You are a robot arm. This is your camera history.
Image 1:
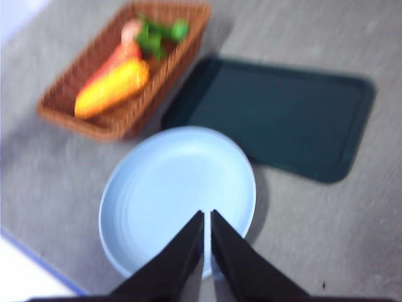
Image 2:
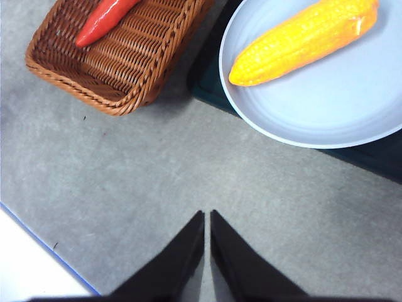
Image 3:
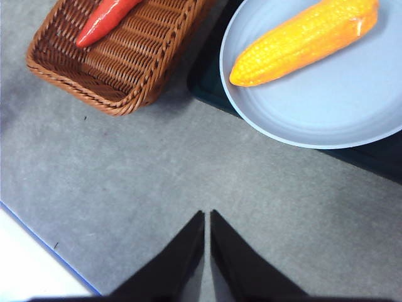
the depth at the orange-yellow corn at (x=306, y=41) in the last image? 24.2 cm
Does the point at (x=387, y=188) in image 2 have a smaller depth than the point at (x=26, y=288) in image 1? Yes
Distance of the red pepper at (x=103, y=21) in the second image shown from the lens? 34.8 cm
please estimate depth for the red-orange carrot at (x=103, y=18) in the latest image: 34.7 cm
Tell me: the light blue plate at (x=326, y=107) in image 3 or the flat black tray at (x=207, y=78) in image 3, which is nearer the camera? The light blue plate
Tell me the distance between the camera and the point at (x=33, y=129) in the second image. 39.1 cm
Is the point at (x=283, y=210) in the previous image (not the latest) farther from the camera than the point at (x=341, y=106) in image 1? No
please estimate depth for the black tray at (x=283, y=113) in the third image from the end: 37.5 cm
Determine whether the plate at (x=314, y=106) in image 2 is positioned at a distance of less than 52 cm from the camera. Yes
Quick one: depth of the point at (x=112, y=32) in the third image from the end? 51.0 cm
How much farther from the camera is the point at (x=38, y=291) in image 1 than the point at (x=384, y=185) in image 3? 12.0 cm
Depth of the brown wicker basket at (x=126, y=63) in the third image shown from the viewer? 34.6 cm
